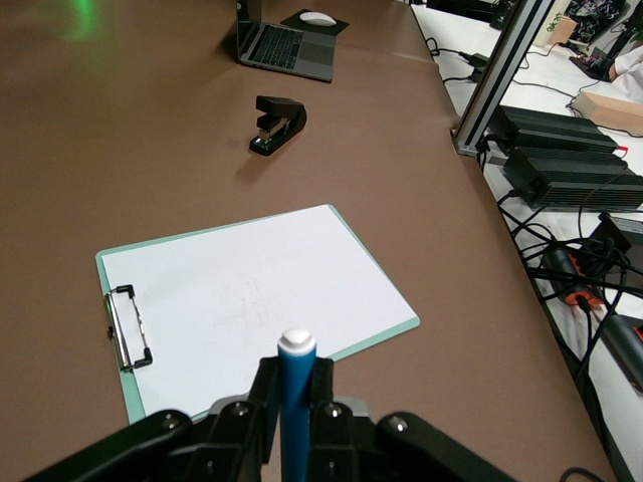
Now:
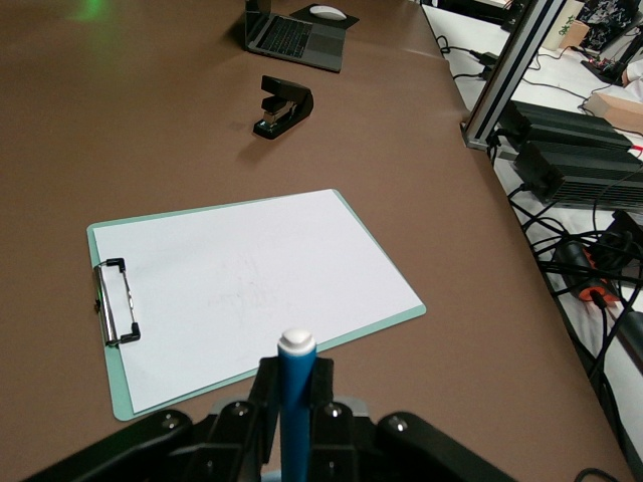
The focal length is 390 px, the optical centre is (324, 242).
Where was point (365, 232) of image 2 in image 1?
[360, 247]
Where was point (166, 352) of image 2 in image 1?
[177, 375]
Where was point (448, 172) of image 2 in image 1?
[439, 181]
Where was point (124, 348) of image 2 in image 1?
[138, 373]
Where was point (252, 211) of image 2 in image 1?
[252, 230]
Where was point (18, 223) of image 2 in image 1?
[30, 253]
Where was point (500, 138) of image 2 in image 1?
[490, 143]
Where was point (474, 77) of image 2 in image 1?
[464, 80]
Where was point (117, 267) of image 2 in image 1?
[126, 294]
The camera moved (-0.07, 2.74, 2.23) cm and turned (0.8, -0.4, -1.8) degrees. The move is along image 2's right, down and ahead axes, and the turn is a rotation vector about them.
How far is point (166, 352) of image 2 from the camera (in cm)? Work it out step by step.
Match in image 1: (177, 375)
Lens distortion: small
Without the rotation = (177, 375) rotated by (-0.8, 0.4, 1.8) degrees = (175, 376)
Shift in y = 376 - 352 = 24 px
Pixels from centre = 376 - 242 = 134 px
Depth = (focal length * move down - pixels from centre * move ahead) / shift = (390 * 2.74 - 134 * 2.23) / 24 = (1068.6 - 298.82) / 24 = 769.78 / 24 = 32.1 cm
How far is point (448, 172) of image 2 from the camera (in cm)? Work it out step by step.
Match in image 1: (439, 181)
Lens distortion: small
Without the rotation = (439, 181) rotated by (-0.8, 0.4, 1.8) degrees = (444, 190)
Shift in y = 190 - 172 = 18 px
Pixels from centre = 190 - 242 = -52 px
Depth = (focal length * move down - pixels from centre * move ahead) / shift = (390 * 2.74 - (-52) * 2.23) / 18 = (1068.6 - (-115.96)) / 18 = 1184.56 / 18 = 65.8 cm
